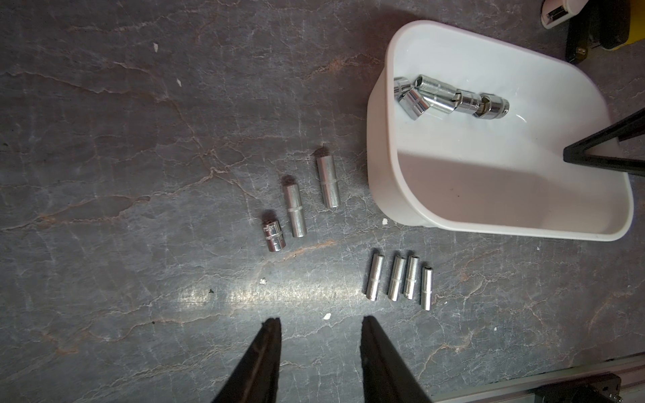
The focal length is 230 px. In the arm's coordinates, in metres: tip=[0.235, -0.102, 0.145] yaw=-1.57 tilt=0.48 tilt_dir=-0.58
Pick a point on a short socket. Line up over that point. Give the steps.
Short socket: pixel (272, 228)
Going straight down, the gripper lands at: (283, 247)
Offset right in the image ≈ -0.010 m
Offset up in the image ≈ 0.018 m
Image right, in the arm's axes = (cos(yaw), sin(yaw)) = (cos(-1.57), sin(-1.57)) = (0.001, -1.000)
Image up, in the arm's axes = (-sin(yaw), cos(yaw)) = (1.000, 0.001)
Move = offset right × image right + offset up × image up = -0.010 × (0.001, -1.000) + 0.018 × (1.000, 0.001) = (0.018, 0.010) m
Goal = tip + move = (0.235, -0.102) + (0.018, 0.010) = (0.253, -0.092) m
Distance to move = √(0.018² + 0.010²) = 0.021 m
Lined up before moving (within 0.02 m)? 0.021 ≥ 0.02, so no
